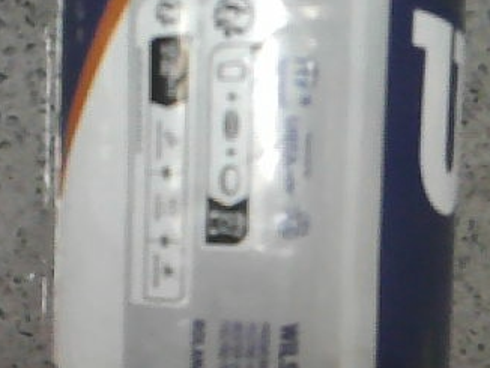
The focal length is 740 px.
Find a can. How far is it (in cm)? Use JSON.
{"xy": [260, 96], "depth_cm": 8.1}
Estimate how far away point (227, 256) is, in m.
0.083
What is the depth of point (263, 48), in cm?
8.0
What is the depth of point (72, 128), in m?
0.090
